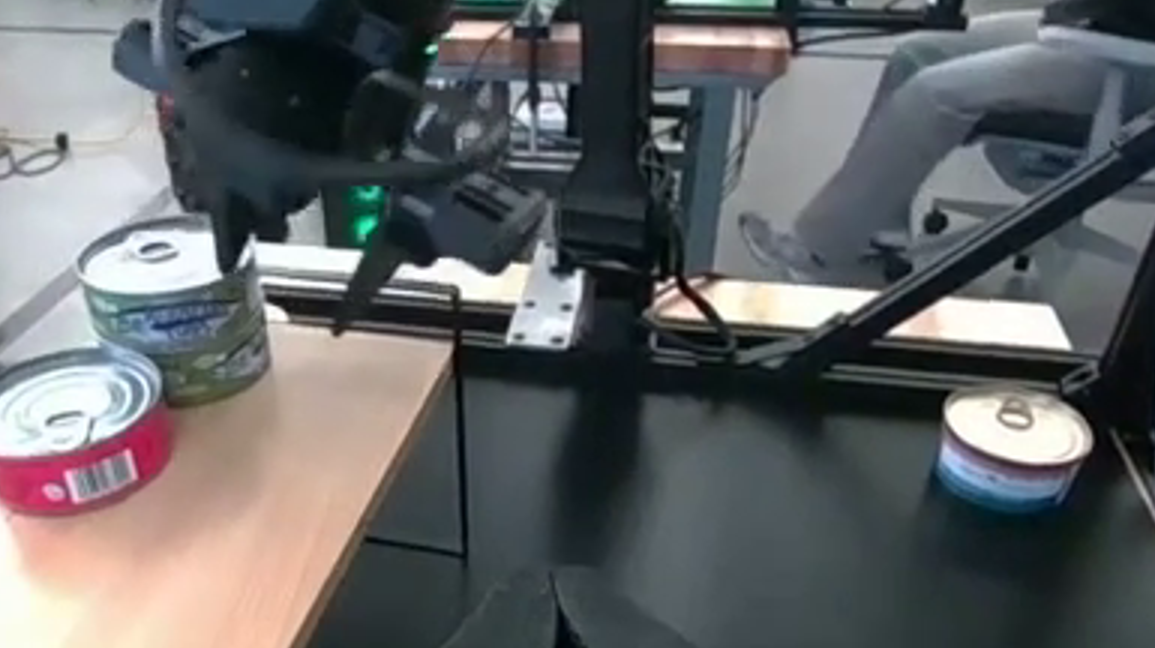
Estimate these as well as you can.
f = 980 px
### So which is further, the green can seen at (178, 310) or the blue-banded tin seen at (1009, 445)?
blue-banded tin

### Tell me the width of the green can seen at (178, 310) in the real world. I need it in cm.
7.9

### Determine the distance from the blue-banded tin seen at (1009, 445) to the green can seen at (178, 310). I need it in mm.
503

